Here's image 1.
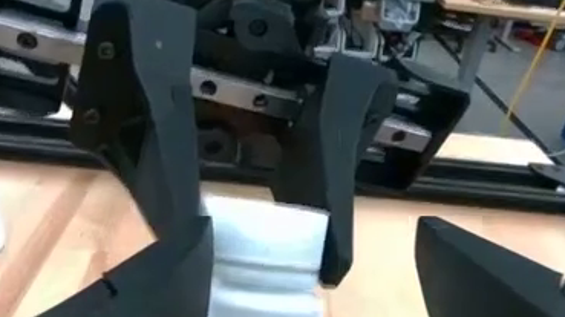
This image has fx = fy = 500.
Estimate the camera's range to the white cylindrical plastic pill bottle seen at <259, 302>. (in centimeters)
11.3 cm.
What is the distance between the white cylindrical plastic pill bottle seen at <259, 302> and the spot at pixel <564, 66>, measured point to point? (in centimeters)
429.2 cm.
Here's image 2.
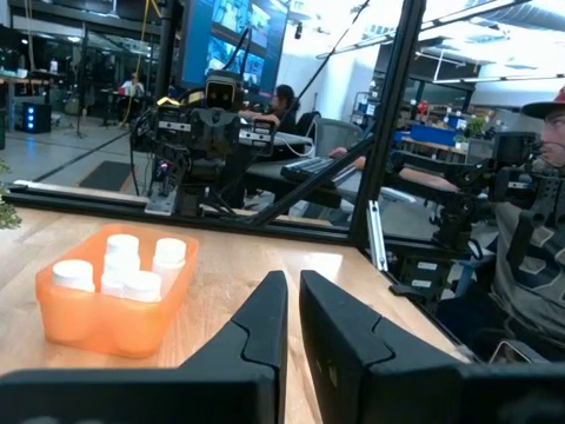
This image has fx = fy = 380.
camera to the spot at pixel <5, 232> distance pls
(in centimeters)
55.7 cm.
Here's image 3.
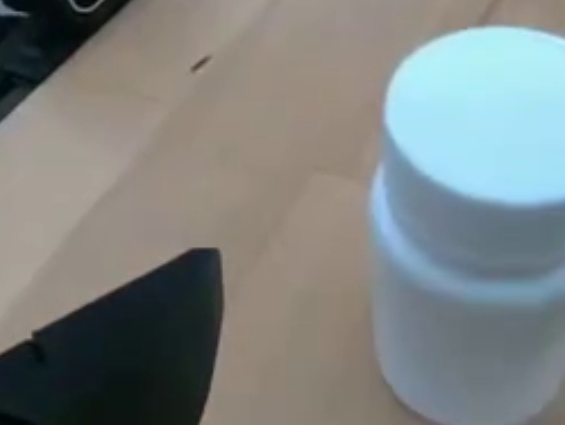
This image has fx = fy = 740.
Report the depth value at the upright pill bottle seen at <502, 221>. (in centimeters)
9.4 cm.
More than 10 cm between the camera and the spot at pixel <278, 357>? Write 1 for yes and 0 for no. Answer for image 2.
0
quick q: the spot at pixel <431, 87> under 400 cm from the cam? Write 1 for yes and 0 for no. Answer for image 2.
0
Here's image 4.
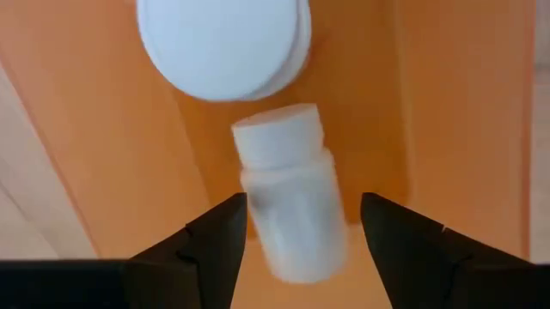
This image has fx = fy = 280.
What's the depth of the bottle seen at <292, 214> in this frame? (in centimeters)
10.1 cm.
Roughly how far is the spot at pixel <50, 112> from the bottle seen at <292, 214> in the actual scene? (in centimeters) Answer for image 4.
14.2 cm.
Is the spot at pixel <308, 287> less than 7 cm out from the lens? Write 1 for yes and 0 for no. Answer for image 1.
0
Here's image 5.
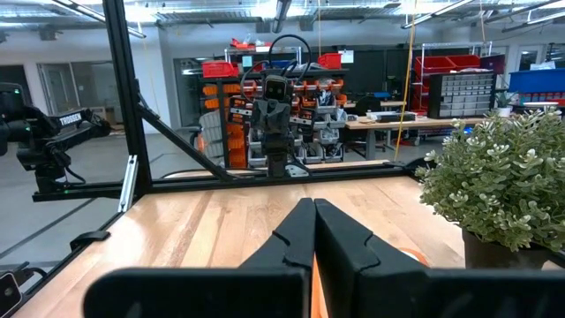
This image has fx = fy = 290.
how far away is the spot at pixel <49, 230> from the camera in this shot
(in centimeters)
231.2 cm.
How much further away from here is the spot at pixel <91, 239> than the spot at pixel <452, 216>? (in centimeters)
20.2 cm.
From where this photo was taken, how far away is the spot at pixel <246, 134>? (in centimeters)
270.0 cm.
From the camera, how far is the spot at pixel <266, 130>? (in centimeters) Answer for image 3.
19.8 cm.
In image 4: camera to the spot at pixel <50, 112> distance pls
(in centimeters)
14.7 cm.
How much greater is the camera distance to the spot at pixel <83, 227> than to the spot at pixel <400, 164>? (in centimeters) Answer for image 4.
3.6 cm.
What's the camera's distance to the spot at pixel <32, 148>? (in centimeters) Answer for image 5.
67.2 cm.
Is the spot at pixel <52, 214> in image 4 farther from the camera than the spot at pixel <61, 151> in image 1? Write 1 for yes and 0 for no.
0
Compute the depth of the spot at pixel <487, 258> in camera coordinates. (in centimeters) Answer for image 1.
8.3 cm.
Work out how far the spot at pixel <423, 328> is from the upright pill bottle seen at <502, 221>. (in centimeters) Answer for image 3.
3.2 cm.
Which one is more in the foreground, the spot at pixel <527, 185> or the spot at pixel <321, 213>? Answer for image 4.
The spot at pixel <321, 213>.
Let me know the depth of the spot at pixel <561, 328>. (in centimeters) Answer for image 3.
11.5 cm.
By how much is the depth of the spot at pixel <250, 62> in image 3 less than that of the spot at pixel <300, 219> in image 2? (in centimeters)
68.1 cm.
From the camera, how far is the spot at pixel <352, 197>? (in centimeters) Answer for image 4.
14.3 cm.
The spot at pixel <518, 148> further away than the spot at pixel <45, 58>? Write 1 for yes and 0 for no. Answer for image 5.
0
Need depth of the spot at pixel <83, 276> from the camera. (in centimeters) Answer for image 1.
38.7 cm.
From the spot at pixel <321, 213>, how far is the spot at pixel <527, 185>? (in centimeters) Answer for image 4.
10.7 cm.
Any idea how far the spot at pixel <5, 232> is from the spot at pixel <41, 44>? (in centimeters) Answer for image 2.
536.0 cm.
